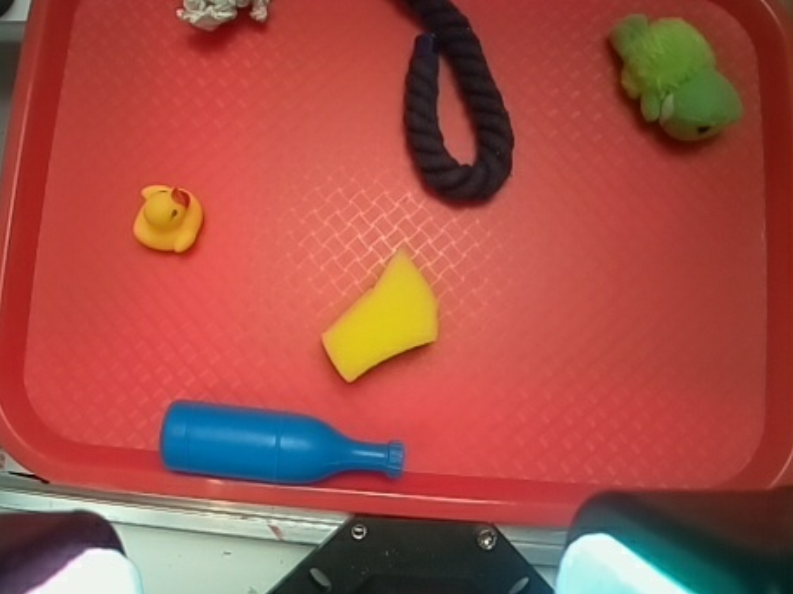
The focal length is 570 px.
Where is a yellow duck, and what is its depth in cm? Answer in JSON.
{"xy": [172, 215], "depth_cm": 27.9}
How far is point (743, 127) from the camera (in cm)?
28.9
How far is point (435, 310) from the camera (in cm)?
26.9
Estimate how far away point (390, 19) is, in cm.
30.0
